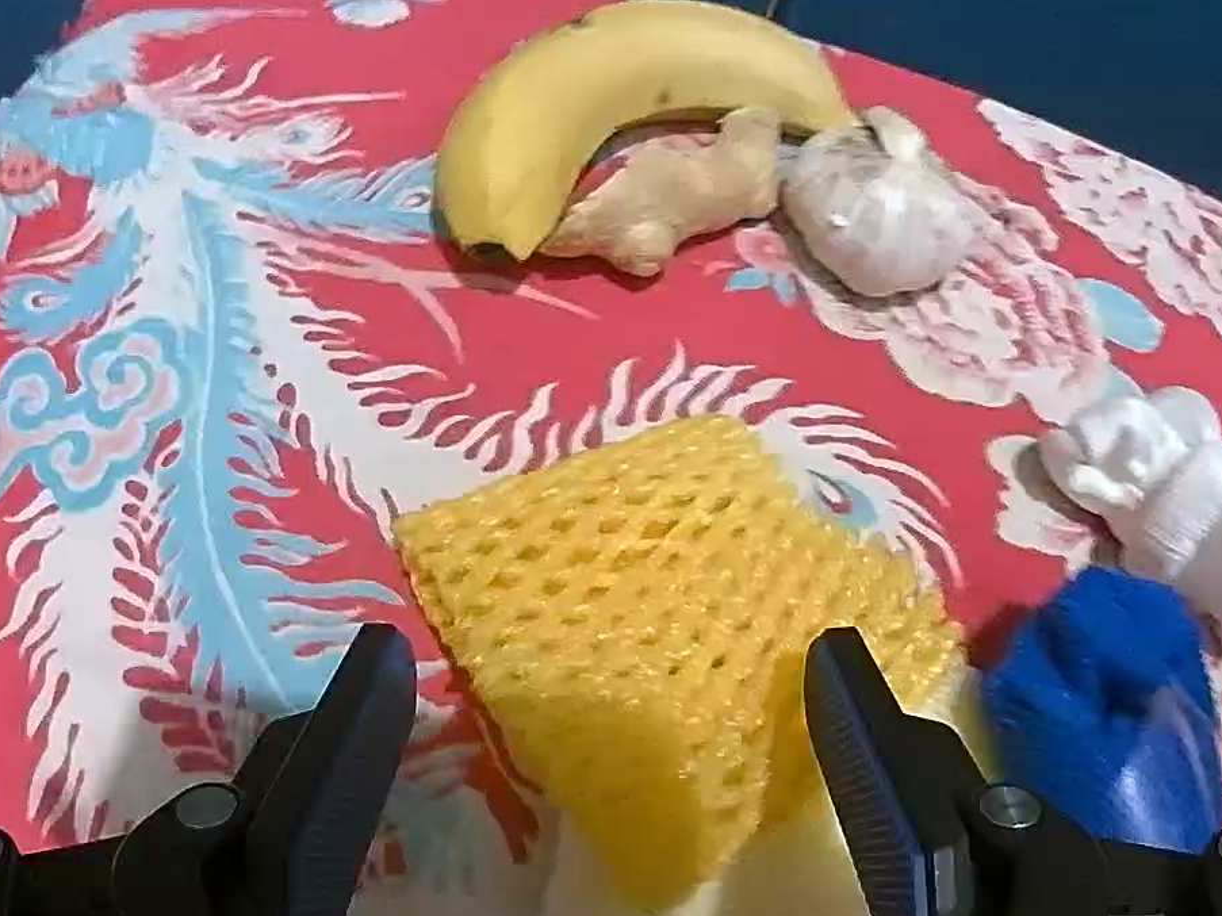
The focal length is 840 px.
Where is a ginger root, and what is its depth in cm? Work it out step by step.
Pixel: (678, 192)
Endpoints: (635, 144), (686, 242)
Size in the image = √((686 − 635)² + (242 − 144)²) = 110 px
Real size ≈ 2.8 cm
Distance = focal length × real size ÷ size in the image = 840 × 2.8 ÷ 110 = 21.4 cm
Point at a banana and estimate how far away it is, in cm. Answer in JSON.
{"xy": [624, 98], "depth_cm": 21.8}
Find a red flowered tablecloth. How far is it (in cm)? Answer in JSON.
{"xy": [123, 585], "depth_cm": 14.2}
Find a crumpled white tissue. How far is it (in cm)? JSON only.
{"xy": [1192, 504], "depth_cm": 16.6}
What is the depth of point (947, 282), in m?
0.238
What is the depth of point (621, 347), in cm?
19.9
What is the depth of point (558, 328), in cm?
19.8
